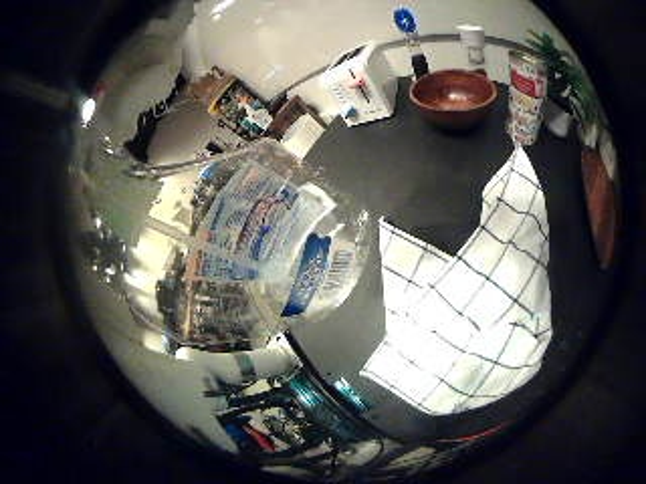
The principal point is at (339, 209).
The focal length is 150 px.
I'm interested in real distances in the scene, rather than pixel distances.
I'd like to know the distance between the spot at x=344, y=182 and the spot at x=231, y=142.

467.1 centimeters.

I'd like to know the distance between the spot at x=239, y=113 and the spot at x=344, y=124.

94.7 centimeters.

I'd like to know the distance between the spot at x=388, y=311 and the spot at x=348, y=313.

8.1 centimeters.

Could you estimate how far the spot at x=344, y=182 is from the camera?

38.1 centimeters.

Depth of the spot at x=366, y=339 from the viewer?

20.0 centimeters.

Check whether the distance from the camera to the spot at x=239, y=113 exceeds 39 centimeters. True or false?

True.

